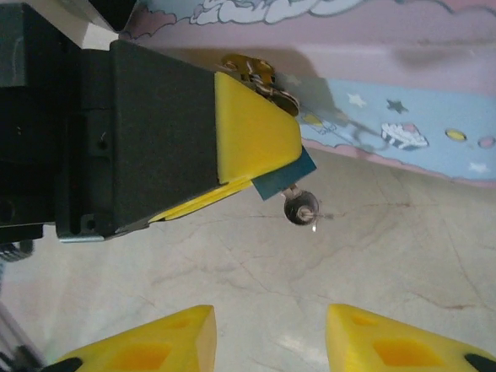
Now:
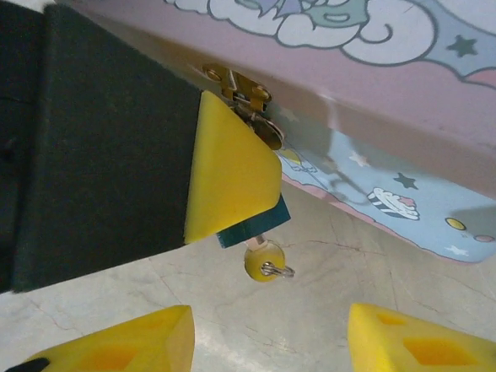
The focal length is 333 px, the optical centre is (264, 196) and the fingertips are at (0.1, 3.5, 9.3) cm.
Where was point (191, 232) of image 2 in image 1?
[224, 174]
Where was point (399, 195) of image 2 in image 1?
[400, 123]
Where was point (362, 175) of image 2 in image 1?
[367, 116]
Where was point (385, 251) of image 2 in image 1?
[436, 201]
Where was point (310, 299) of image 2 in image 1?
[370, 260]
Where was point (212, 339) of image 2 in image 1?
[289, 310]
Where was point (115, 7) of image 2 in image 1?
[159, 38]
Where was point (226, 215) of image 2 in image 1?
[252, 164]
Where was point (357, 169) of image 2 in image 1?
[361, 112]
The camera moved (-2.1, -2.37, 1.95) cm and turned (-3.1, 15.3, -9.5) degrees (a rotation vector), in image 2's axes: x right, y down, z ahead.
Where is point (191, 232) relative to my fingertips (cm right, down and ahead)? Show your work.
Match in image 1: (224, 174)
Lens distortion: small
With the camera's turn undone = (224, 174) rotated by (3.1, -15.3, 9.5) degrees = (135, 139)
Disparity in y = 139 - 232 = -93 px
Pixels from centre = 139 - 196 = -57 px
Depth = (focal length × move down - pixels from centre × move ahead) / disparity = (333 × (-2.37) - (-57) × 1.95) / (-93) = (-789.21 - (-111.15)) / (-93) = -678.06 / (-93) = 7.3 cm
Right of the camera = (x - centre x) × depth / focal length = (191 - 264) × 7.3 / 333 = -1.6 cm
Down from the camera = (y - centre y) × depth / focal length = (232 - 196) × 7.3 / 333 = 0.8 cm
From the fingertips = (right, down, depth) - fingertips = (-1.6, 0.8, 7.3) - (0.1, 3.5, 9.3) = (-1.7, -2.7, -2.0) cm
Between the fingers? no
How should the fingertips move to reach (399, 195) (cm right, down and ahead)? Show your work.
Match in image 1: (400, 123)
Lens distortion: small
With the camera's turn undone = (400, 123) rotated by (3.1, -15.3, 9.5) degrees = (316, 125)
Disparity in x = 316 - 399 = -83 px
Pixels from centre = 316 - 264 = 52 px
Depth = (focal length × move right - pixels from centre × move ahead) / disparity = (333 × (-2.1) - 52 × 1.95) / (-83) = (-699.3 - 101.4) / (-83) = -800.7 / (-83) = 9.6 cm
Right of the camera = (x - centre x) × depth / focal length = (399 - 264) × 9.6 / 333 = 3.9 cm
Down from the camera = (y - centre y) × depth / focal length = (195 - 196) × 9.6 / 333 = 0.0 cm
From the fingertips = (right, down, depth) - fingertips = (3.9, 0.0, 9.6) - (0.1, 3.5, 9.3) = (3.8, -3.5, 0.3) cm
Between the fingers? no
